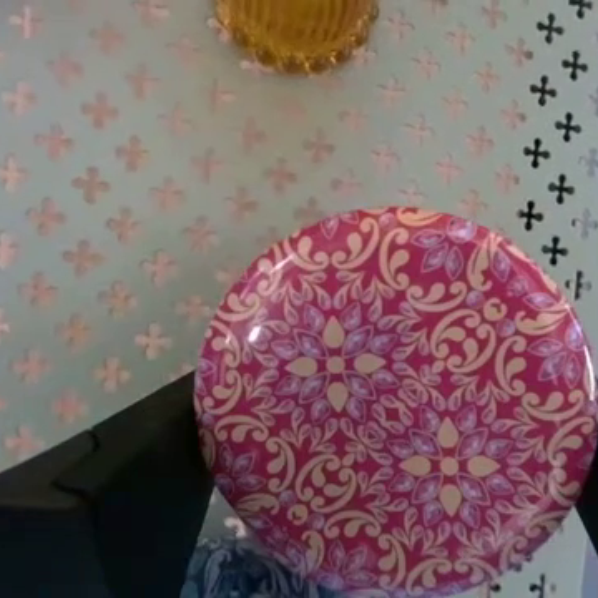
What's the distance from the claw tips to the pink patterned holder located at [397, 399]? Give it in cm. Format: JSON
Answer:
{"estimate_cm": 3.4}
